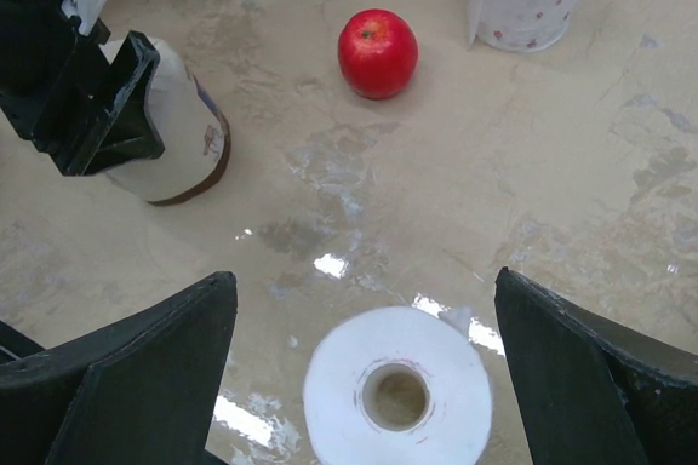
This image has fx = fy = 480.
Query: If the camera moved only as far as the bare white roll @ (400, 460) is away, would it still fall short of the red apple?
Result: Yes
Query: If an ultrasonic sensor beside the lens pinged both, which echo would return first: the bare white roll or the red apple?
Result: The bare white roll
